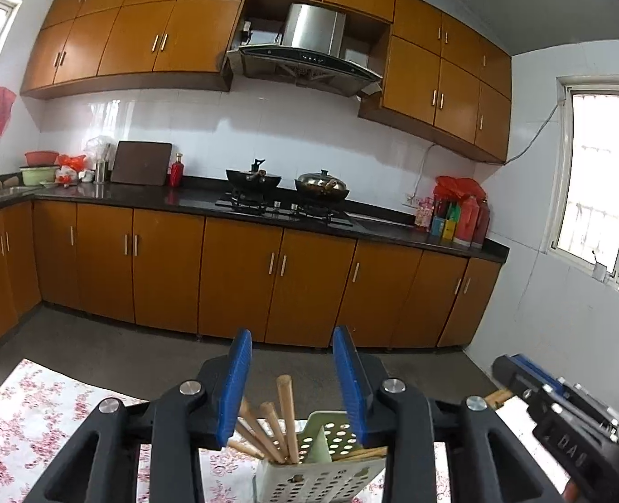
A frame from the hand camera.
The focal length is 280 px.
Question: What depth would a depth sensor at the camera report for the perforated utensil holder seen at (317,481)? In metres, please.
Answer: 0.20

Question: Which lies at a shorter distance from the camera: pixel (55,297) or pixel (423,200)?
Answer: pixel (55,297)

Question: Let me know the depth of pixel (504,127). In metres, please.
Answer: 1.56

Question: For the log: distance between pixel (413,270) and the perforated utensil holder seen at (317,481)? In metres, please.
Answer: 1.42

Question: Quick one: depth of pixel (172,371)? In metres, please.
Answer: 1.15

